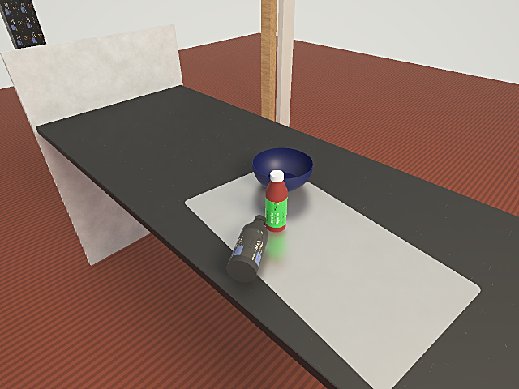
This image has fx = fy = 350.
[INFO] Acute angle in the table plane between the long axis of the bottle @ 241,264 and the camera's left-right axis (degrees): 76
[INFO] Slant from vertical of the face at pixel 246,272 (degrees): 0
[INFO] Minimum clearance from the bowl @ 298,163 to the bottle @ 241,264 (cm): 12.7
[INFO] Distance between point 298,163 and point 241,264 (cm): 44.9
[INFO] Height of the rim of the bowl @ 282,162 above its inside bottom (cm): 6.6
